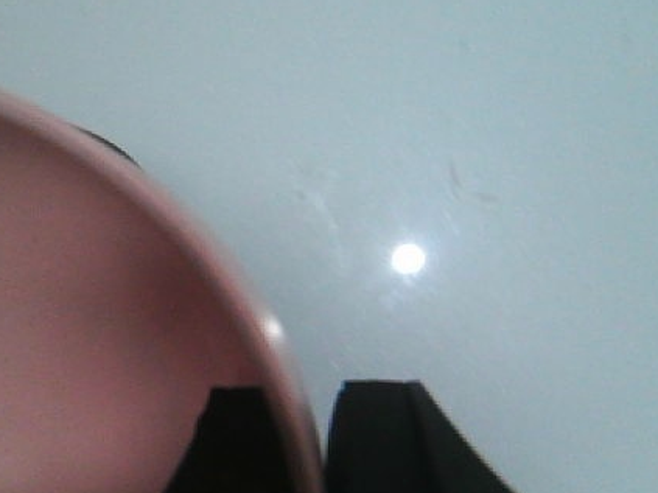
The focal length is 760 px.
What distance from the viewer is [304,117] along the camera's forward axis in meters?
0.41

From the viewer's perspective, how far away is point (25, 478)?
0.15m

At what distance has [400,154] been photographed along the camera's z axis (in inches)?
15.68

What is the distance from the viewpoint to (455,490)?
0.289ft

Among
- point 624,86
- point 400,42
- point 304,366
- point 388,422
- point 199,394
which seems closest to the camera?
point 388,422

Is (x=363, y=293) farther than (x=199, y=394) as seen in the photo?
Yes

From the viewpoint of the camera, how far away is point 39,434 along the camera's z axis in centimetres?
14.9

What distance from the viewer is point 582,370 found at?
0.33 metres

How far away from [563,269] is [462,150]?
0.08m

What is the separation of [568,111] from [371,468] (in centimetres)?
35.0

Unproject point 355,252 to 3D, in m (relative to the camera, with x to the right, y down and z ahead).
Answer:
(0.013, 0.003, 0.368)

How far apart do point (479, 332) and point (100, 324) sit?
0.23 m

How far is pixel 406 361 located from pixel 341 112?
0.15 m

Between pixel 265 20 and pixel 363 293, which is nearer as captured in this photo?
pixel 363 293

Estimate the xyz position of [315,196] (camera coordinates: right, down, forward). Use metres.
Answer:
(-0.007, -0.025, 0.386)

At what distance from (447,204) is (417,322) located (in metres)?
0.07

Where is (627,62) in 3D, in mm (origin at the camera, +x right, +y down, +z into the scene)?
(162, -100, 425)

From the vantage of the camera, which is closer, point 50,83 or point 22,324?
point 22,324

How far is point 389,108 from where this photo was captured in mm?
416

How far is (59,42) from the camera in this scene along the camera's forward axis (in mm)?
456

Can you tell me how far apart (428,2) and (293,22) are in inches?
3.22

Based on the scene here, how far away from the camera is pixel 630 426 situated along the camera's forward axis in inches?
12.50

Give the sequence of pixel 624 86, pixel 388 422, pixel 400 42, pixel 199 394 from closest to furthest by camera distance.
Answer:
pixel 388 422 < pixel 199 394 < pixel 624 86 < pixel 400 42
